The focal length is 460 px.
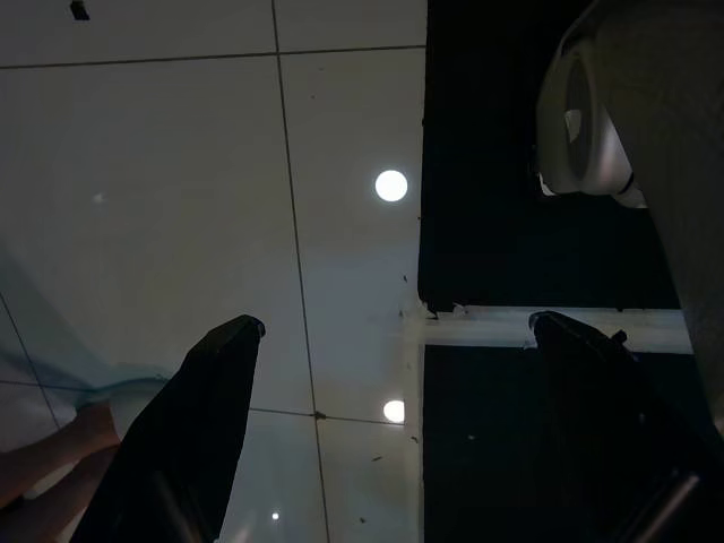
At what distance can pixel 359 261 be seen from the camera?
2.213ft

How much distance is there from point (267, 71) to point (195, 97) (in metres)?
0.111

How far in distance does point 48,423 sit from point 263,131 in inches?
31.83

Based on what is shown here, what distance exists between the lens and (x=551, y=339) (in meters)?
0.103

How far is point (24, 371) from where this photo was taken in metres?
0.910

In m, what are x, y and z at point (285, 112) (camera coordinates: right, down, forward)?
(-0.105, -0.207, 0.605)

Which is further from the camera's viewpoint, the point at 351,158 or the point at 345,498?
the point at 345,498

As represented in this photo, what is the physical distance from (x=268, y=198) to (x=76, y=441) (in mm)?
645

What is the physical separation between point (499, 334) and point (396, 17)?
1.452ft

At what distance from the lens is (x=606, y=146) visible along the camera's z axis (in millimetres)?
259

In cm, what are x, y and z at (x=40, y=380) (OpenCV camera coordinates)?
(-65.0, 22.1, 91.4)

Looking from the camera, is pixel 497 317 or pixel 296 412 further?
pixel 296 412

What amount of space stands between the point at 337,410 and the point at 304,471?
0.178 meters

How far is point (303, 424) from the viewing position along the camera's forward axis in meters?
0.838

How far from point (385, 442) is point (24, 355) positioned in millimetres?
717

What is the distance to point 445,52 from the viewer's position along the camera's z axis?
0.540 meters

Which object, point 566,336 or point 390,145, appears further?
point 390,145

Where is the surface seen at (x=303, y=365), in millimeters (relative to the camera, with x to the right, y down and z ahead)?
(-105, 162, 779)

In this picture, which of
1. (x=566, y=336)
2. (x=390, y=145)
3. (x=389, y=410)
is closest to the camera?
(x=566, y=336)

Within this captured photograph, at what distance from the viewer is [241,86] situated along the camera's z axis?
0.601 metres

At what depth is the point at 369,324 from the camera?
0.717 meters

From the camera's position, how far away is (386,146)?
23.56 inches

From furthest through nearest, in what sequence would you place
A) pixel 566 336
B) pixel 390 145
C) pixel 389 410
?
pixel 389 410, pixel 390 145, pixel 566 336
